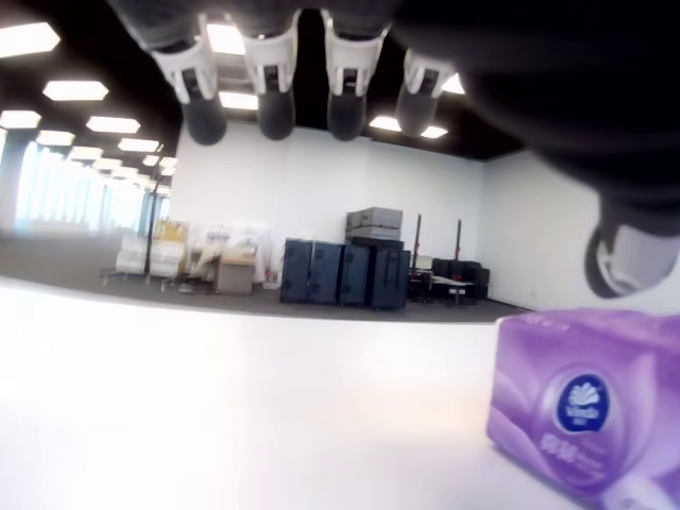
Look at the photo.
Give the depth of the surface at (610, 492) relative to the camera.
0.103 meters
